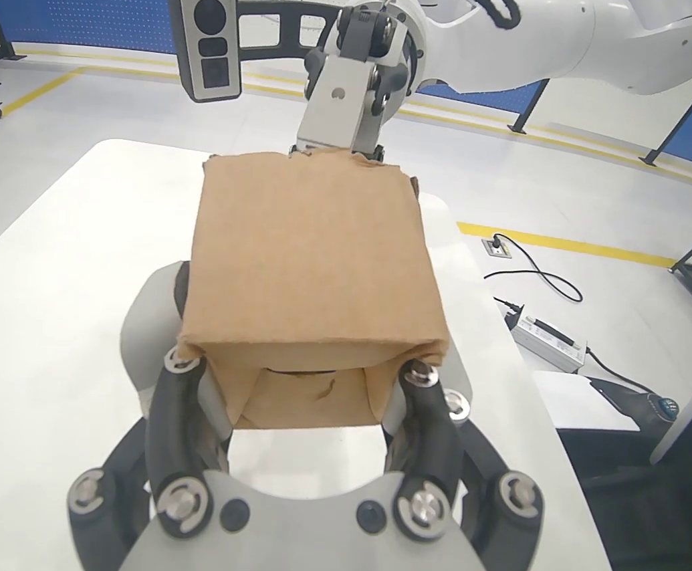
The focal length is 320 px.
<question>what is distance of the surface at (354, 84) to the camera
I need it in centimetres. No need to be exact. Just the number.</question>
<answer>14</answer>
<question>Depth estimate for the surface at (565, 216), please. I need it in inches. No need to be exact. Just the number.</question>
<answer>81</answer>
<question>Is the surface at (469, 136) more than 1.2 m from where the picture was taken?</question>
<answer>Yes.</answer>
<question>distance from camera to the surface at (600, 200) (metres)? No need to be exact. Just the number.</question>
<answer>2.32</answer>
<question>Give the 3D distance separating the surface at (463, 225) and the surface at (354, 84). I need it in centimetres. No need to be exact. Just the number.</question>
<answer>177</answer>
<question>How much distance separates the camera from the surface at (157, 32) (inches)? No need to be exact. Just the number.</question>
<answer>89</answer>
